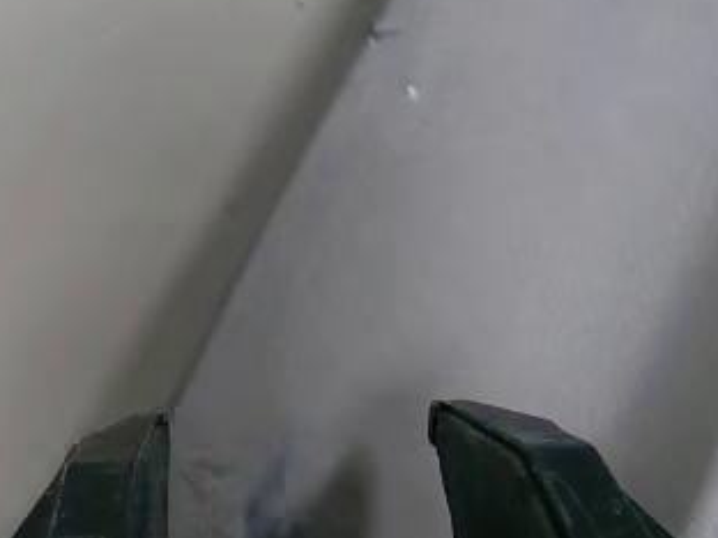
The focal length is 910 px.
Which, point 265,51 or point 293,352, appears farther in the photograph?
point 265,51

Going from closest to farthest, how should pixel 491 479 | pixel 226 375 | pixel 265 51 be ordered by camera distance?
pixel 491 479 < pixel 226 375 < pixel 265 51

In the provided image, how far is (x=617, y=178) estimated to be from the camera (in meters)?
0.14

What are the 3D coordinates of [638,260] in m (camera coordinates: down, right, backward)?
(-0.001, 0.038, -0.132)

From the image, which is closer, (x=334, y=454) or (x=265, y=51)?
(x=334, y=454)

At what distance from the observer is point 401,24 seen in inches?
5.36

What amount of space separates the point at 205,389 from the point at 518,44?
69mm

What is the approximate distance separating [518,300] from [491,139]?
2.4 centimetres

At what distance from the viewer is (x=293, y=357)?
0.12 meters

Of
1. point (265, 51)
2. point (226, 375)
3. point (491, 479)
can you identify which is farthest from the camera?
point (265, 51)

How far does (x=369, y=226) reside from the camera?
0.13 m

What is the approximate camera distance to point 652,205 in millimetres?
135

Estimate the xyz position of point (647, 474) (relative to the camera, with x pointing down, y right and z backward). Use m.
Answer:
(0.026, 0.036, -0.118)

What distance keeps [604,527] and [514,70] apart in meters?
0.08

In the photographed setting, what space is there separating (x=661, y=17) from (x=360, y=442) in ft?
0.26

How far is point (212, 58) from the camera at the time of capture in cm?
15.1

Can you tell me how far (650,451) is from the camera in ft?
0.39

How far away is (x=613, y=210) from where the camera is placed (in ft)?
0.44

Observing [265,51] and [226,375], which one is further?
[265,51]

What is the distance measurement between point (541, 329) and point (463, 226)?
0.02 metres

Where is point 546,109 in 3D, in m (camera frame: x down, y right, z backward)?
(-0.023, 0.026, -0.138)

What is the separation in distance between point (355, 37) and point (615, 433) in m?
0.07

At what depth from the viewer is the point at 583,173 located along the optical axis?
136 millimetres
